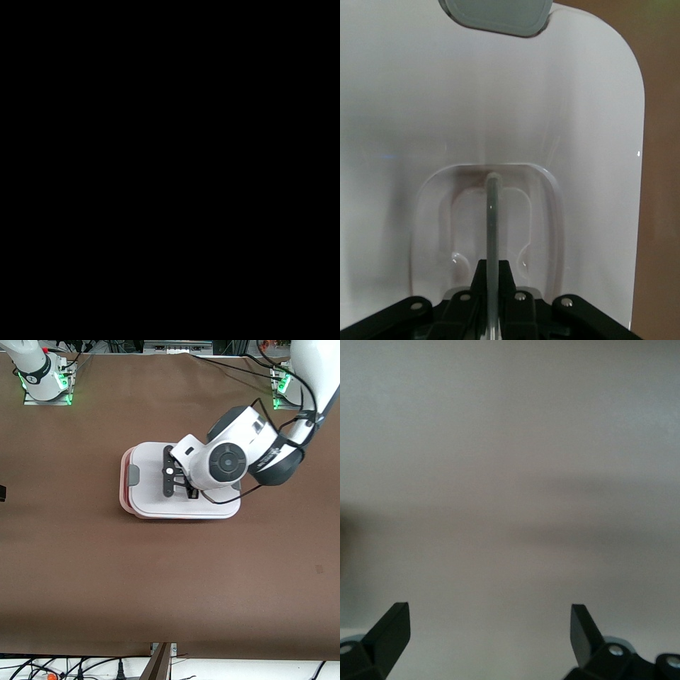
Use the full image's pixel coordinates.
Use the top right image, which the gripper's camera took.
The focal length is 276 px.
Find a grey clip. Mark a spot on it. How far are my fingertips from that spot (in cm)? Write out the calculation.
Where the fingertips would meet: at (495, 276), depth ≈ 16.4 cm
Grey clip: at (494, 14), depth ≈ 17.7 cm
Forward = object depth − fingertip depth = 17.7 − 16.4 = 1.3 cm
Right of the fingertips ≈ -0.1 cm
Down from the fingertips ≈ -16.5 cm
Straight-line distance = √(forward² + right² + down²) = √(1.3² + (-0.1)² + (-16.5)²) = 16.6 cm
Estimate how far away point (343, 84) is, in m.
0.156
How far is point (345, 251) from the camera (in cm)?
15.9
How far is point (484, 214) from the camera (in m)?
0.181
